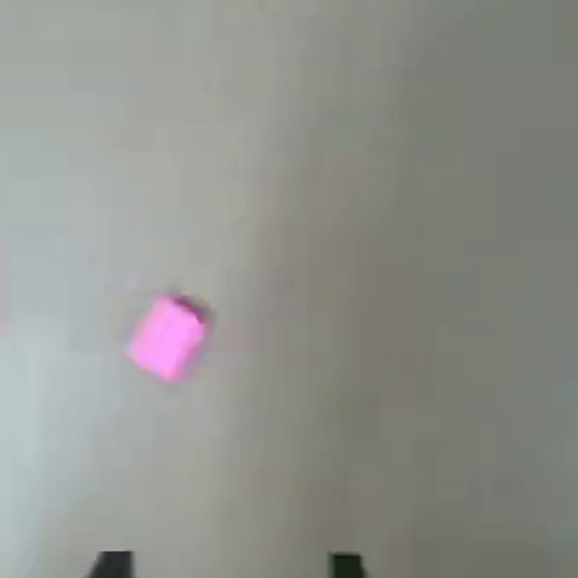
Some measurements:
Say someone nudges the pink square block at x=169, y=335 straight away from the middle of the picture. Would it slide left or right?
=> left
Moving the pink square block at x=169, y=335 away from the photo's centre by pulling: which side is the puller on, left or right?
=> left
